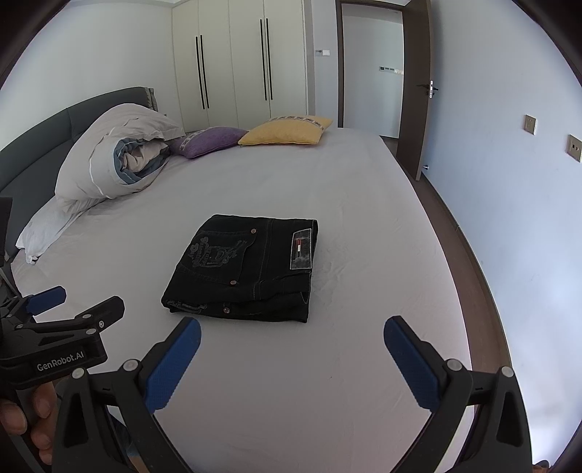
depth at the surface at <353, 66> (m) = 2.155
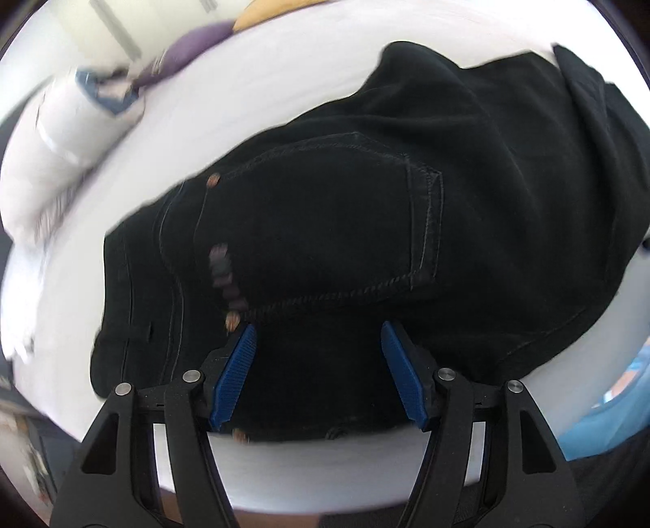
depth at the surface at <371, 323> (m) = 0.125
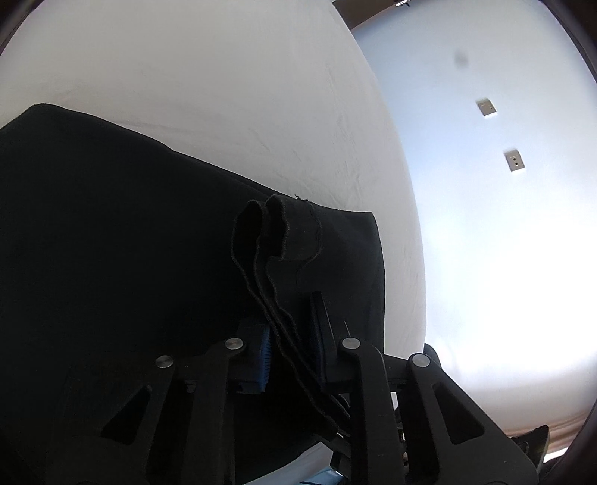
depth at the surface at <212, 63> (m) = 0.180
